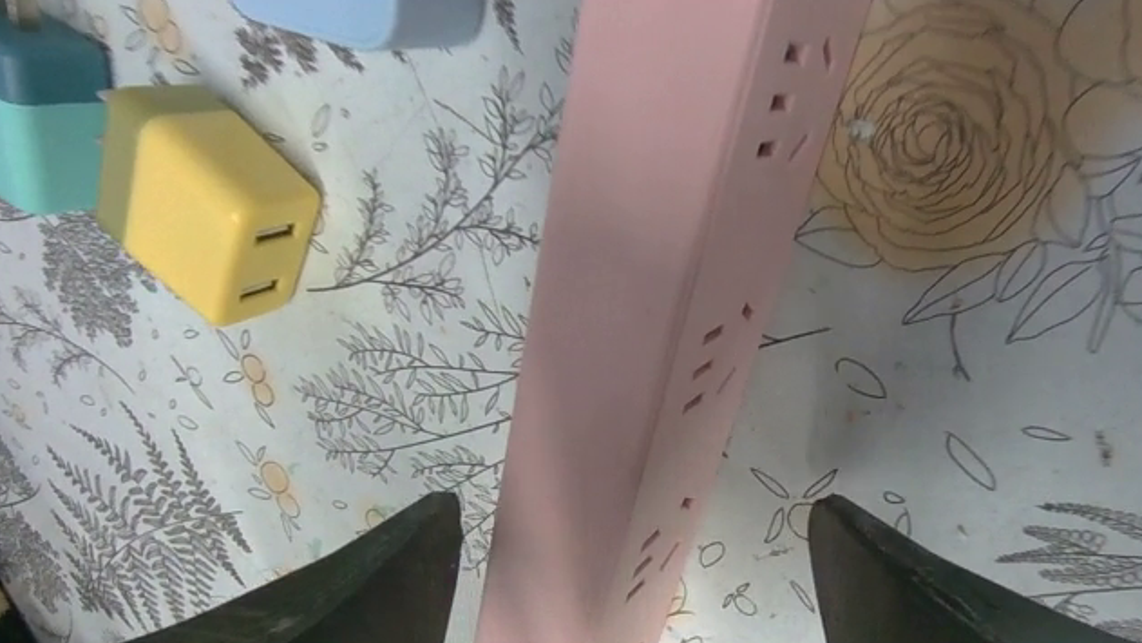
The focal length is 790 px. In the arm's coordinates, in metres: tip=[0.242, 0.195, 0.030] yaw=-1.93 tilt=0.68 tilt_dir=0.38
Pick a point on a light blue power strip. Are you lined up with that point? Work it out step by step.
Light blue power strip: pixel (368, 11)
Spot straight below the gripper: (635, 514)
Gap right in the image ≈ -0.051 m
Gap up in the image ≈ 0.088 m
Image right, in the arm's axes = (cos(yaw), sin(yaw)) = (cos(-1.93), sin(-1.93)) = (-0.352, -0.936)
Image up, in the arm's axes = (-sin(yaw), cos(yaw)) = (0.936, -0.352)
Move = gap right × image right + gap up × image up = -0.051 × (-0.352, -0.936) + 0.088 × (0.936, -0.352) = (0.100, 0.017) m
Goal = tip + move = (0.242, 0.195) + (0.100, 0.017) = (0.342, 0.212) m
Distance to move = √(0.100² + 0.017²) = 0.101 m
Lined up (within 0.02 m)? 0.101 ≥ 0.02, so no
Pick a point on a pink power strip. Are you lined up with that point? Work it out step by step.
Pink power strip: pixel (708, 51)
Spot straight below the gripper: (635, 514)
Gap right in the image ≈ 0.020 m
Gap up in the image ≈ 0.079 m
Image right, in the arm's axes = (cos(yaw), sin(yaw)) = (cos(-1.93), sin(-1.93)) = (-0.352, -0.936)
Image up, in the arm's axes = (-sin(yaw), cos(yaw)) = (0.936, -0.352)
Move = gap right × image right + gap up × image up = 0.020 × (-0.352, -0.936) + 0.079 × (0.936, -0.352) = (0.067, -0.047) m
Goal = tip + move = (0.242, 0.195) + (0.067, -0.047) = (0.309, 0.148) m
Distance to move = √(0.067² + (-0.047)²) = 0.082 m
Lined up (within 0.02 m)? 0.082 ≥ 0.02, so no
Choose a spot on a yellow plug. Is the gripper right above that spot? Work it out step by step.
Yellow plug: pixel (207, 201)
Spot straight below the gripper: (635, 514)
Gap right in the image ≈ -0.108 m
Gap up in the image ≈ 0.052 m
Image right, in the arm's axes = (cos(yaw), sin(yaw)) = (cos(-1.93), sin(-1.93)) = (-0.352, -0.936)
Image up, in the arm's axes = (-sin(yaw), cos(yaw)) = (0.936, -0.352)
Move = gap right × image right + gap up × image up = -0.108 × (-0.352, -0.936) + 0.052 × (0.936, -0.352) = (0.087, 0.083) m
Goal = tip + move = (0.242, 0.195) + (0.087, 0.083) = (0.329, 0.278) m
Distance to move = √(0.087² + 0.083²) = 0.120 m
Lined up (within 0.02 m)? 0.120 ≥ 0.02, so no
